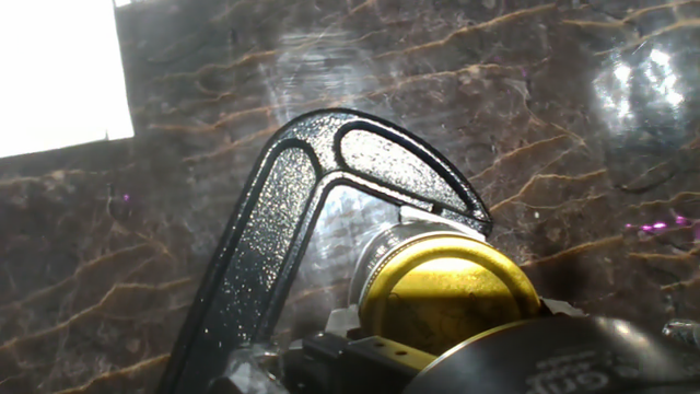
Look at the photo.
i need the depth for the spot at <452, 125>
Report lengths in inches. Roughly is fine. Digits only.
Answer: 12
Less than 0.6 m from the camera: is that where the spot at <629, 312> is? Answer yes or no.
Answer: yes
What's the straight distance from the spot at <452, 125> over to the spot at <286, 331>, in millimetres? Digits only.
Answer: 158
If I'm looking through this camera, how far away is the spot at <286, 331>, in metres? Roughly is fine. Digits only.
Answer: 0.29
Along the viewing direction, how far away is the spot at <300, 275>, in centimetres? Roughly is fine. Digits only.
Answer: 29
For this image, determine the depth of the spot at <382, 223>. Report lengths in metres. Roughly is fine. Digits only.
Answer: 0.30
